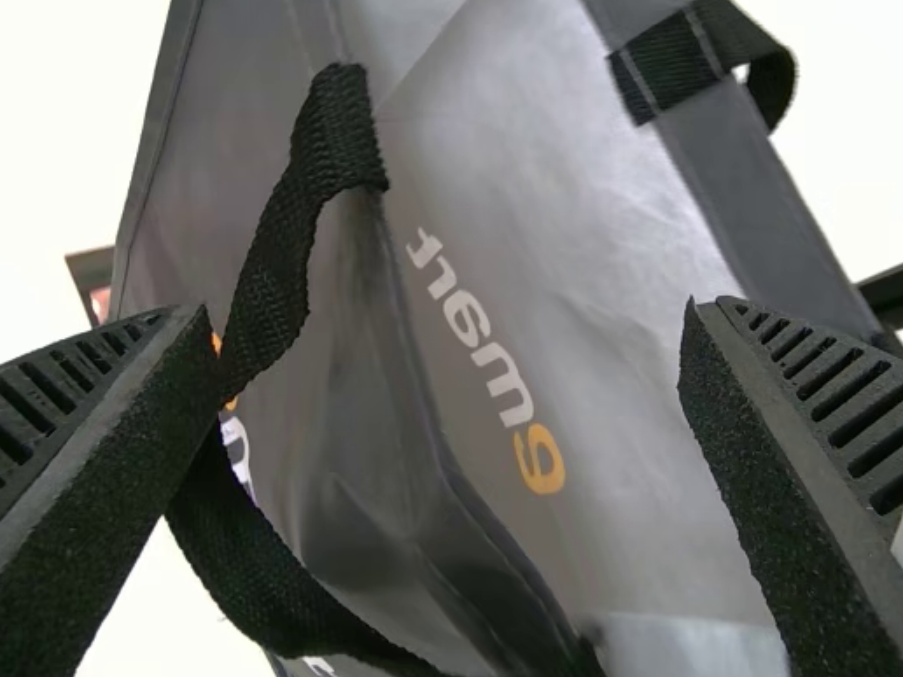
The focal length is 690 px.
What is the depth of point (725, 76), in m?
0.20
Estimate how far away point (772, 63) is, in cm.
21.4
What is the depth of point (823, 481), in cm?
7.3
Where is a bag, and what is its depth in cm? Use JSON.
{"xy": [534, 74], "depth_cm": 23.5}
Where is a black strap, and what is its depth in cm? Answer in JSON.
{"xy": [681, 56], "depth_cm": 21.0}
